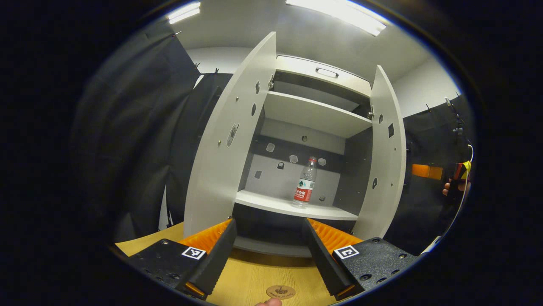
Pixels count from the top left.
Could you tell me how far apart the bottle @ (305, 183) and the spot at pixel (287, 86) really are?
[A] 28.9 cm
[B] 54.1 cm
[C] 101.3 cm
B
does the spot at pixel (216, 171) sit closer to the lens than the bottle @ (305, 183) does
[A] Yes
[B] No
A
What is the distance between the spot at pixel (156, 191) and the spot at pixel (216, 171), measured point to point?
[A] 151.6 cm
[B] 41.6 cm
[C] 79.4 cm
C
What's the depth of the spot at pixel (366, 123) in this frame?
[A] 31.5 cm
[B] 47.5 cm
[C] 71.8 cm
B
